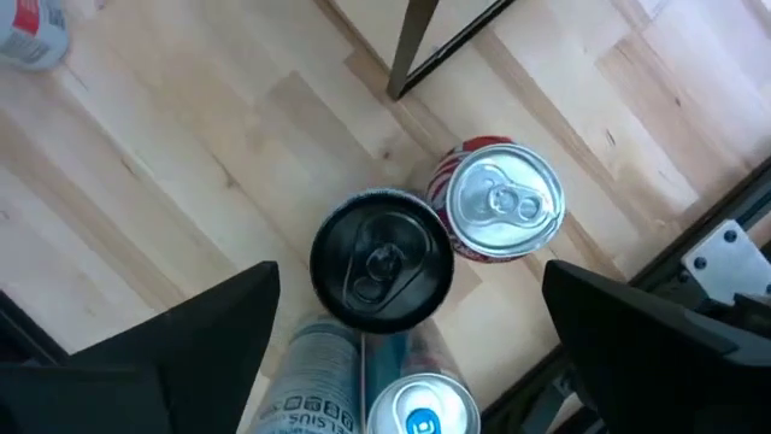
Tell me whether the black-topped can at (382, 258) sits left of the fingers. Yep.
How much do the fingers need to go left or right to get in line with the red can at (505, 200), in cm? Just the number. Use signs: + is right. +4.4
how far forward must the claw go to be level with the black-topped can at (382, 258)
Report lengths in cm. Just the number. 3.6
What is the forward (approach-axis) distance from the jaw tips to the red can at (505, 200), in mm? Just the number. 72
